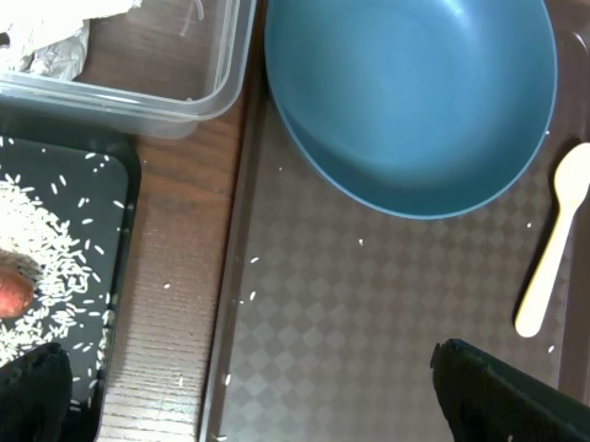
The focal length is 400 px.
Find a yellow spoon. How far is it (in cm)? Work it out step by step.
Pixel: (578, 165)
Endpoints: (520, 334), (584, 143)
Apparent span = √((584 - 520)² + (334 - 143)²) = 201 px
True span ≈ 16.2 cm
Depth = focal length × true span / apparent span = 400 × 16.2 / 201 = 32.2 cm
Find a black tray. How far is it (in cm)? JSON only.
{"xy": [53, 145], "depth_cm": 24.5}
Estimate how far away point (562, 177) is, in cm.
31.3
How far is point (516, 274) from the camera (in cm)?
31.2
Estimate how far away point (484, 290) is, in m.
0.307
